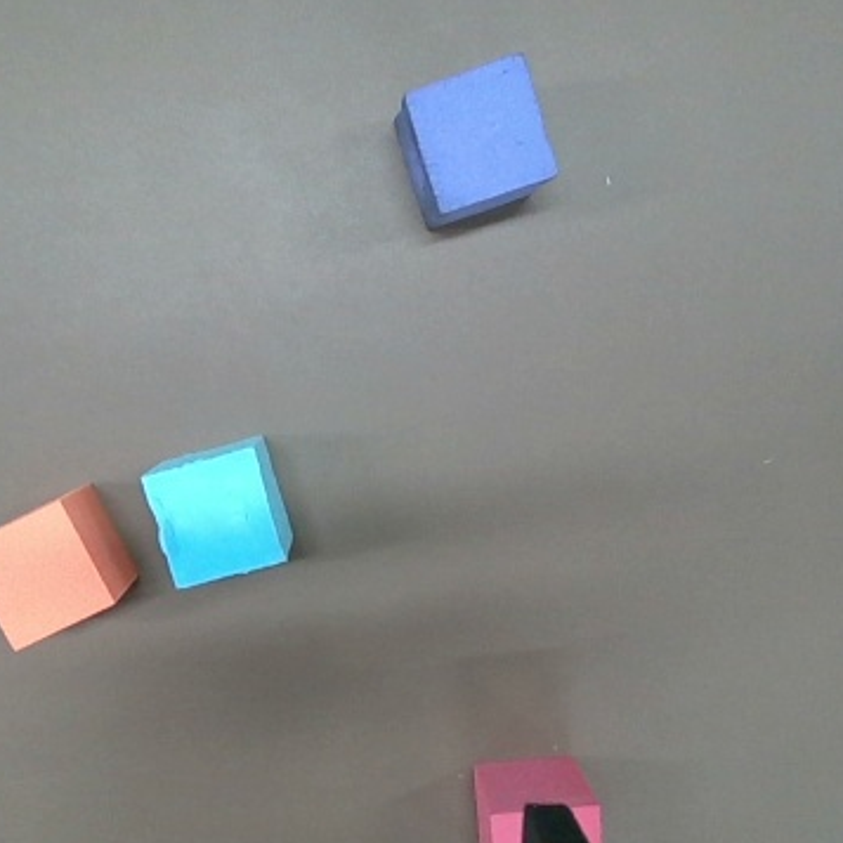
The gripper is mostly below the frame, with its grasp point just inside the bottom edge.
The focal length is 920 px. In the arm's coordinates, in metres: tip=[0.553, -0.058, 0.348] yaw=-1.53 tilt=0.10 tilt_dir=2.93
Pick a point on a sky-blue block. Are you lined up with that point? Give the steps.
Sky-blue block: pixel (216, 501)
Spot straight below the gripper: (310, 475)
Gap right in the image: about -0.044 m
Gap up in the image: about 0.000 m
Image right, in the arm's axes = (cos(yaw), sin(yaw)) = (cos(-1.53), sin(-1.53)) = (0.041, -0.999)
Image up, in the arm's axes = (-sin(yaw), cos(yaw)) = (0.999, 0.041)
Move = gap right * image right + gap up * image up = -0.044 * (0.041, -0.999) + 0.000 * (0.999, 0.041) = (-0.002, 0.044) m
Goal = tip + move = (0.553, -0.058) + (-0.002, 0.044) = (0.551, -0.014) m
Distance to move = sqrt((-0.002)^2 + 0.044^2) = 0.044 m
Lined up (within 0.02 m)? 0.044 >= 0.02, so no
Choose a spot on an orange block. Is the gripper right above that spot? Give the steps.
Orange block: pixel (48, 572)
Spot straight below the gripper: (310, 475)
Gap right in the image: about -0.131 m
Gap up in the image: about -0.036 m
Image right, in the arm's axes = (cos(yaw), sin(yaw)) = (cos(-1.53), sin(-1.53)) = (0.041, -0.999)
Image up, in the arm's axes = (-sin(yaw), cos(yaw)) = (0.999, 0.041)
Move = gap right * image right + gap up * image up = -0.131 * (0.041, -0.999) + (-0.036) * (0.999, 0.041) = (-0.041, 0.129) m
Goal = tip + move = (0.553, -0.058) + (-0.041, 0.129) = (0.512, 0.071) m
Distance to move = sqrt((-0.041)^2 + 0.129^2) = 0.135 m
Lined up (within 0.02 m)? 0.135 >= 0.02, so no
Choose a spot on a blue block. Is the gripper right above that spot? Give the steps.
Blue block: pixel (473, 135)
Spot straight below the gripper: (310, 475)
Gap right in the image: about 0.082 m
Gap up in the image: about 0.169 m
Image right, in the arm's axes = (cos(yaw), sin(yaw)) = (cos(-1.53), sin(-1.53)) = (0.041, -0.999)
Image up, in the arm's axes = (-sin(yaw), cos(yaw)) = (0.999, 0.041)
Move = gap right * image right + gap up * image up = 0.082 * (0.041, -0.999) + 0.169 * (0.999, 0.041) = (0.172, -0.075) m
Goal = tip + move = (0.553, -0.058) + (0.172, -0.075) = (0.725, -0.133) m
Distance to move = sqrt(0.172^2 + (-0.075)^2) = 0.188 m
Lined up (within 0.02 m)? 0.188 >= 0.02, so no
